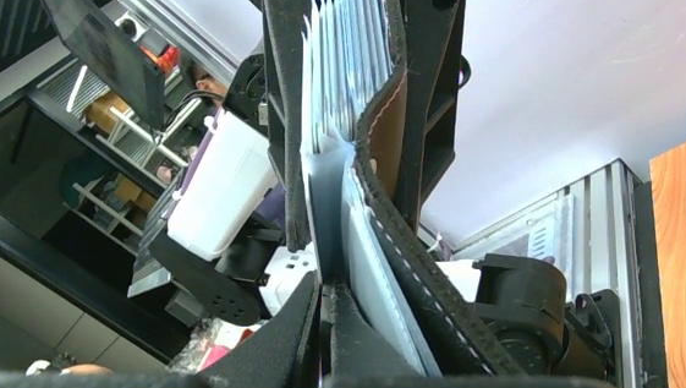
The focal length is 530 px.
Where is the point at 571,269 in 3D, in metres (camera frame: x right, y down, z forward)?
(0.258, 0.086, 0.586)

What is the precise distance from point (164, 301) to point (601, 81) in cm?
424.4

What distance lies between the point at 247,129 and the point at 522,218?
49.9 centimetres

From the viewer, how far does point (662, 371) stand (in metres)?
0.435

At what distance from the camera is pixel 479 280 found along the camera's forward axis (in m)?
0.426

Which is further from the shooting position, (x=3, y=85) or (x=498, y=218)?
(x=3, y=85)

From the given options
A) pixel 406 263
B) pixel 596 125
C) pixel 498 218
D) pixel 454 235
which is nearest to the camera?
pixel 406 263

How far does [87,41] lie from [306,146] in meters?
0.690

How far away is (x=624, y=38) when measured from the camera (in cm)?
56.3

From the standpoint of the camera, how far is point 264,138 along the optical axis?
35.8 centimetres

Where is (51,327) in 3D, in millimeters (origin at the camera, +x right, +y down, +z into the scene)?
(-2172, 996, 3876)

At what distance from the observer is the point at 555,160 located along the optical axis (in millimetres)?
687

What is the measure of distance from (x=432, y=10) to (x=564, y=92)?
1.691 feet

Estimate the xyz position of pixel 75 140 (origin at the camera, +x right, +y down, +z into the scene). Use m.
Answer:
(-2.235, -0.447, 4.410)

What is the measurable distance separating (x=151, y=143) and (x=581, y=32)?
162.58 inches

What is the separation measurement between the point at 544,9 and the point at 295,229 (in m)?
0.523

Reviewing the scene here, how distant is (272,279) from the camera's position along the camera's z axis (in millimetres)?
471

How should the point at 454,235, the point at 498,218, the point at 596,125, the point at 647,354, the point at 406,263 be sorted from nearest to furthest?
the point at 406,263 → the point at 647,354 → the point at 596,125 → the point at 498,218 → the point at 454,235

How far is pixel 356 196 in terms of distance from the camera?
0.102 meters

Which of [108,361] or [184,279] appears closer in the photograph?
[184,279]

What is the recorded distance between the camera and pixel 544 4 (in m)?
0.569

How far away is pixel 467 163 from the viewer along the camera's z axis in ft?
2.410

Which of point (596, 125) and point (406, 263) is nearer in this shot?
point (406, 263)
